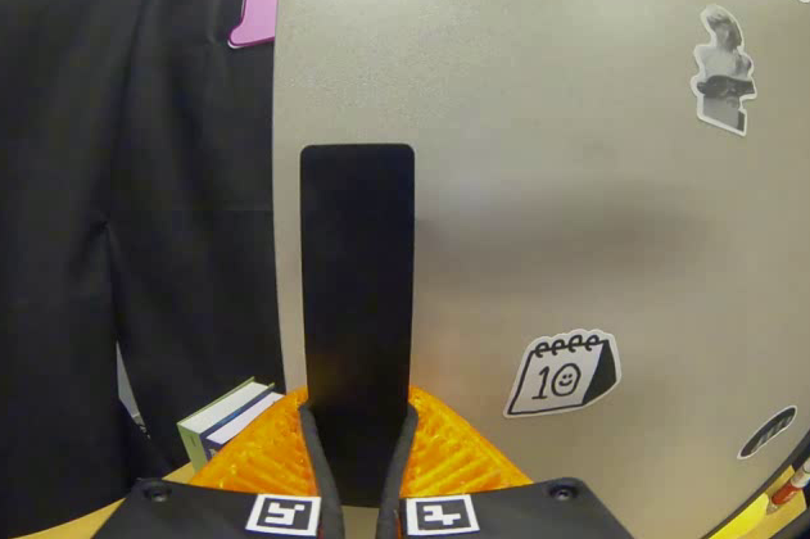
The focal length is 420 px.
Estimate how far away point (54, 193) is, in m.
0.755
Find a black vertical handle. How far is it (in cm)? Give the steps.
Position in the image: (353, 176)
Edge pixels: (304, 325), (411, 325)
Apparent size = 411 − 304 = 107 px
Real size ≈ 3.1 cm
Distance from the camera = focal length × real size / apparent size = 420 × 3.1 / 107 = 12.2 cm
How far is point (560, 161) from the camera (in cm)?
14.2
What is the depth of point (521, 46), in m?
0.141
